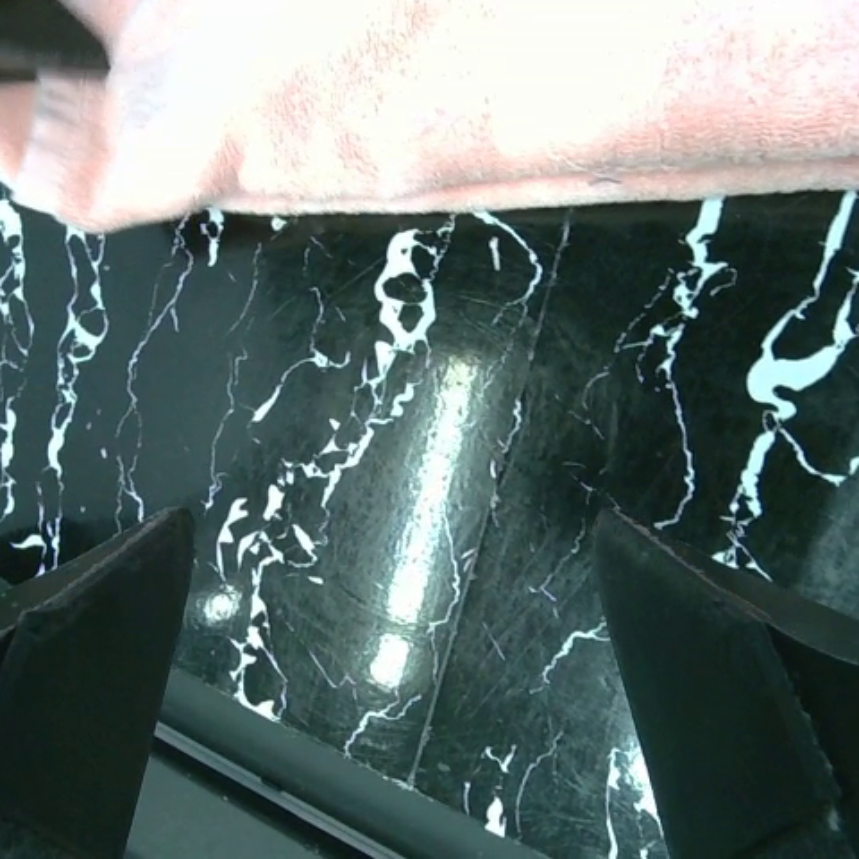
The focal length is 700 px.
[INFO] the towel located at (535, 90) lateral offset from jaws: Right 4 cm.
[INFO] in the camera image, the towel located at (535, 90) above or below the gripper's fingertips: Above.
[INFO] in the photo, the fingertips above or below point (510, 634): Above.
